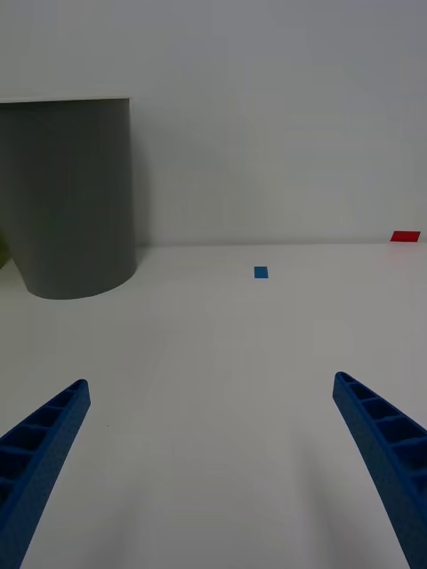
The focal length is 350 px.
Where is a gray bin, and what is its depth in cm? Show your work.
Pixel: (71, 196)
Edge pixels: (61, 100), (70, 299)
Span in pixels = √((70 − 61)² + (299 − 100)²) = 199 px
Actual span ≈ 25.2 cm
Distance from the camera = focal length × actual span / span in pixels = 350 × 25.2 / 199 = 44.3 cm
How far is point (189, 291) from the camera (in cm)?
49.0
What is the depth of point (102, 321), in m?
0.438
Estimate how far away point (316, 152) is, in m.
0.528
